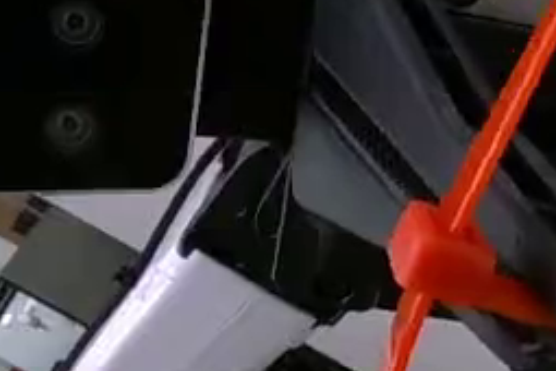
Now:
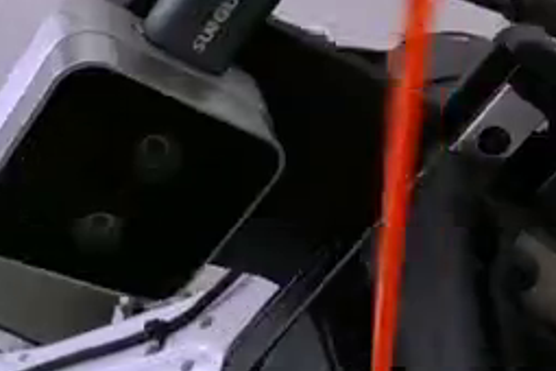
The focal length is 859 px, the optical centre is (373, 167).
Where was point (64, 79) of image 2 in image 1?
moved
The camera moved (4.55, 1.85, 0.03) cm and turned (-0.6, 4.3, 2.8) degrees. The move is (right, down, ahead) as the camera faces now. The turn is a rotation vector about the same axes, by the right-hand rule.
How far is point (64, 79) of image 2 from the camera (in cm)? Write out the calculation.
Same point in image 1: it moved, so can't triangulate
Depth by eye ~ 12.9 cm
